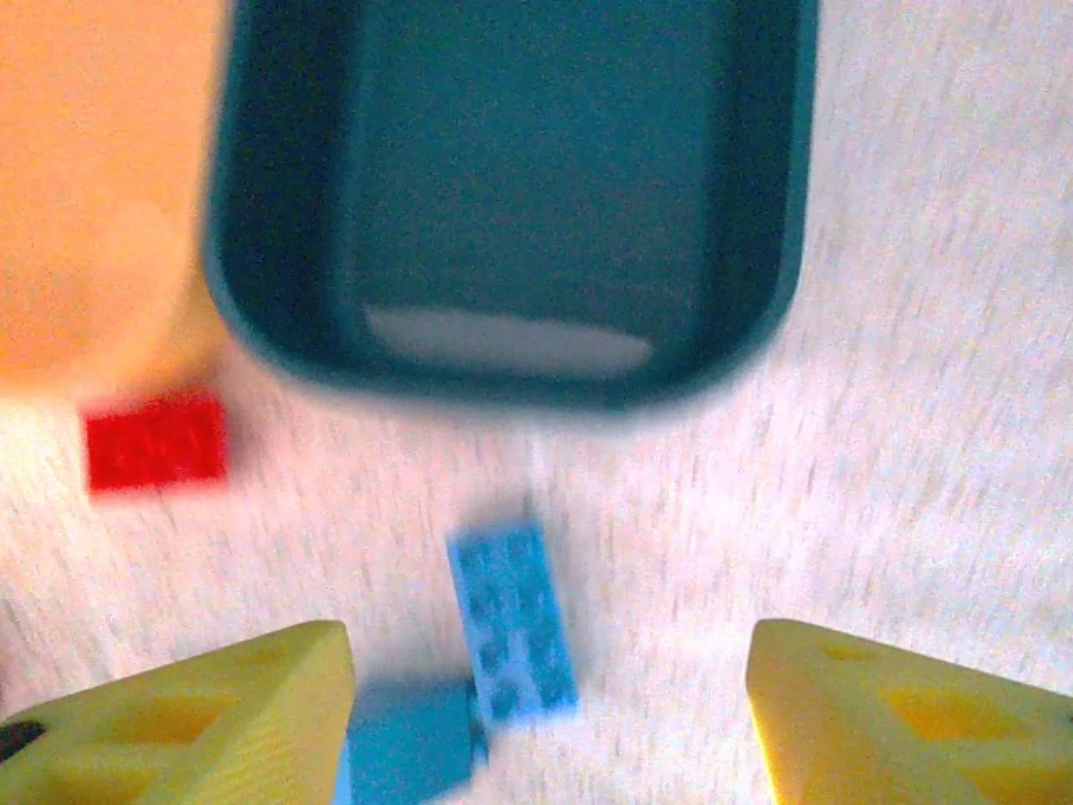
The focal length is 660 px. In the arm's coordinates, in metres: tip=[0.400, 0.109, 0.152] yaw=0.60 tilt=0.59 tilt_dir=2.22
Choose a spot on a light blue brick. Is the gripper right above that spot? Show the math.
Light blue brick: at (510, 623)
Where the gripper would land: (559, 556)
Offset right in the image ≈ -0.017 m
Offset up in the image ≈ -0.019 m
Image right, in the arm's axes = (cos(yaw), sin(yaw)) = (cos(0.60), sin(0.60)) = (0.825, 0.565)
Image up, in the arm's axes = (-sin(yaw), cos(yaw)) = (-0.565, 0.825)
Move = offset right × image right + offset up × image up = -0.017 × (0.825, 0.565) + (-0.019) × (-0.565, 0.825) = (-0.003, -0.025) m
Target = tip + move = (0.400, 0.109) + (-0.003, -0.025) = (0.397, 0.084) m
Distance to move = √((-0.003)² + (-0.025)²) = 0.025 m
Lined up (within 0.02 m)? 0.025 ≥ 0.02, so no
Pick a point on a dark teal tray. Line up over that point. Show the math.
Dark teal tray: at (505, 218)
Where the gripper would land: (559, 556)
Offset right in the image ≈ -0.019 m
Offset up in the image ≈ 0.123 m
Image right, in the arm's axes = (cos(yaw), sin(yaw)) = (cos(0.60), sin(0.60)) = (0.825, 0.565)
Image up, in the arm's axes = (-sin(yaw), cos(yaw)) = (-0.565, 0.825)
Move = offset right × image right + offset up × image up = -0.019 × (0.825, 0.565) + 0.123 × (-0.565, 0.825) = (-0.085, 0.091) m
Target = tip + move = (0.400, 0.109) + (-0.085, 0.091) = (0.315, 0.200) m
Distance to move = √((-0.085)² + 0.091²) = 0.125 m
Already lined up (within 0.02 m)? 0.125 ≥ 0.02, so no
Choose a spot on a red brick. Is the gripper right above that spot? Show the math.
Red brick: at (156, 441)
Where the gripper would land: (559, 556)
Offset right in the image ≈ -0.137 m
Offset up in the image ≈ 0.041 m
Image right, in the arm's axes = (cos(yaw), sin(yaw)) = (cos(0.60), sin(0.60)) = (0.825, 0.565)
Image up, in the arm's axes = (-sin(yaw), cos(yaw)) = (-0.565, 0.825)
Move = offset right × image right + offset up × image up = -0.137 × (0.825, 0.565) + 0.041 × (-0.565, 0.825) = (-0.136, -0.044) m
Target = tip + move = (0.400, 0.109) + (-0.136, -0.044) = (0.264, 0.065) m
Distance to move = √((-0.136)² + (-0.044)²) = 0.143 m
Lined up (within 0.02 m)? 0.143 ≥ 0.02, so no
